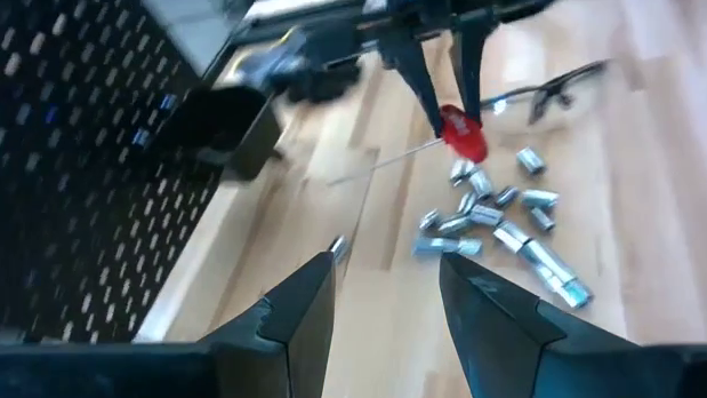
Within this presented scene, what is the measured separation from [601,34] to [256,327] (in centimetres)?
52.0

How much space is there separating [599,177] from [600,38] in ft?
0.675

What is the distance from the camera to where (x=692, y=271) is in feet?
0.848

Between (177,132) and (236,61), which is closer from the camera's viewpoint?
(177,132)

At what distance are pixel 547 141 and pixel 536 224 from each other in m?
0.099

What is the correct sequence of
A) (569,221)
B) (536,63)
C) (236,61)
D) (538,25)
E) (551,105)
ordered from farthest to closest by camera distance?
(236,61) > (538,25) > (536,63) > (551,105) > (569,221)

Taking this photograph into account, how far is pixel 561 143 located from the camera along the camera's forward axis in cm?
35.7

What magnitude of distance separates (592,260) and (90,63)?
0.452 meters

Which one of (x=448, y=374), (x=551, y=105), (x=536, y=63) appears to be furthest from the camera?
(x=536, y=63)

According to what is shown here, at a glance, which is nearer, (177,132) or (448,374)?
(448,374)

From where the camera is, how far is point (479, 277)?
0.086 meters

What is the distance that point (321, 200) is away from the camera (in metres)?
0.419

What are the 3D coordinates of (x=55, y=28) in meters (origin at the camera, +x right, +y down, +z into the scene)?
(-0.242, -0.139, 0.299)

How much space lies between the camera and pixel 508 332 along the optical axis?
0.222 ft

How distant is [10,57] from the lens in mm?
275

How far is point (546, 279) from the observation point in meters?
0.275

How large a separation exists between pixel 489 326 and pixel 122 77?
0.396m

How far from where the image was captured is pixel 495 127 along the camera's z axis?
39.7cm

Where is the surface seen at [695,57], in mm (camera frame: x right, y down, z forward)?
(339, -140, 364)

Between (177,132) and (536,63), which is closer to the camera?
(177,132)

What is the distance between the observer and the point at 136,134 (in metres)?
0.365

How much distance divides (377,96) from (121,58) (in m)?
0.291

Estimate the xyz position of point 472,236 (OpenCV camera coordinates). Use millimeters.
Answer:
(106, 33, 330)
